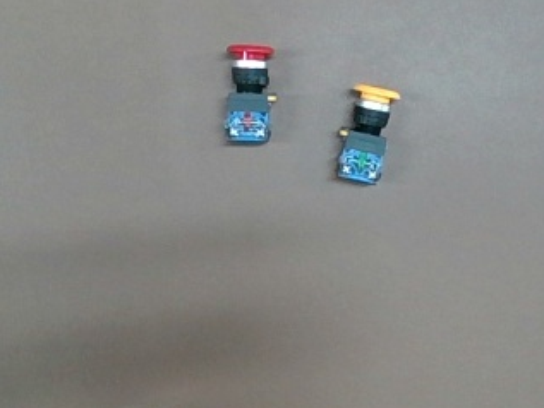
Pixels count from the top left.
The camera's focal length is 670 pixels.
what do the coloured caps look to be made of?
Plastic, by the look of it.
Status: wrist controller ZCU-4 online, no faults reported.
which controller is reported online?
ZCU-4
How far off is the red-capped button @ column 249, row 93 from whoever took this picture? (Unit: inches)
21.3
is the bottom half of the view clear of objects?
Yes, it's clear.
What's the depth of the spot at pixel column 268, row 74 in this frame? (Unit: inches)
21.3
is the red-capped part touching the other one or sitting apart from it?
It's sitting apart, with a clear gap between the two.
